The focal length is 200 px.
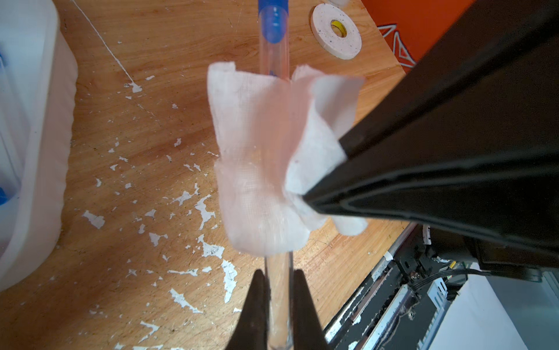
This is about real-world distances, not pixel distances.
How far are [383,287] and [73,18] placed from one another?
51.1 centimetres

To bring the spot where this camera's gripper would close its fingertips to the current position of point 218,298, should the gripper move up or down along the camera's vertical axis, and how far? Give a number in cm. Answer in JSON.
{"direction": "down", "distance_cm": 7.5}

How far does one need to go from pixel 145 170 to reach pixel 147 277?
101 mm

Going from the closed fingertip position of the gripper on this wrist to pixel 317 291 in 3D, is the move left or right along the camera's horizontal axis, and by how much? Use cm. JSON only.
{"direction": "right", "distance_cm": 4.3}

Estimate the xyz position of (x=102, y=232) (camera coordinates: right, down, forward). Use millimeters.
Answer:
(-169, 55, 183)

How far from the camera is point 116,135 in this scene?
20.9 centimetres

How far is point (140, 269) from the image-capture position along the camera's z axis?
0.611 feet

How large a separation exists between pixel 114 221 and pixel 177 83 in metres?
0.16

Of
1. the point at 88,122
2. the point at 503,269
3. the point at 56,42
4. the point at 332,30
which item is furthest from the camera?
the point at 332,30

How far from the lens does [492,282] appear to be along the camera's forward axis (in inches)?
15.09

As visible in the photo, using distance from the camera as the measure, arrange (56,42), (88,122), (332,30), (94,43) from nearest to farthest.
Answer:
(56,42) → (88,122) → (94,43) → (332,30)

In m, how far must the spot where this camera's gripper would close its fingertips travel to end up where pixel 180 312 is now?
0.16

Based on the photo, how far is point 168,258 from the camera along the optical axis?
7.75 inches

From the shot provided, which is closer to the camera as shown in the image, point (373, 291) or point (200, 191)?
point (200, 191)

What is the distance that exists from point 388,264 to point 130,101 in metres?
0.41

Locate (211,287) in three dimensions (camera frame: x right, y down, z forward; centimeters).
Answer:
(-7.4, 11.5, 20.4)

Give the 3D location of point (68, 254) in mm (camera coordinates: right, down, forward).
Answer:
(-187, 69, 170)

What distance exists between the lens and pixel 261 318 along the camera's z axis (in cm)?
6.8

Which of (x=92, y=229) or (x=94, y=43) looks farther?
(x=94, y=43)

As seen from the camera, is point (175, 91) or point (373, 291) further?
point (373, 291)

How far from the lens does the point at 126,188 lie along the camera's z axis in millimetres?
200

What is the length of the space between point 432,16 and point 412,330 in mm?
619

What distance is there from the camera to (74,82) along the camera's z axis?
0.636 ft

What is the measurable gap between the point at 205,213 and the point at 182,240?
3.3cm

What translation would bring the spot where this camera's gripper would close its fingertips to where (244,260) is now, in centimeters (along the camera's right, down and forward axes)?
(-4.3, 4.6, 12.9)

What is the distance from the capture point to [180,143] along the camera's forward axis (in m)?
0.23

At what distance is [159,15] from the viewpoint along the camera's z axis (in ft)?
0.88
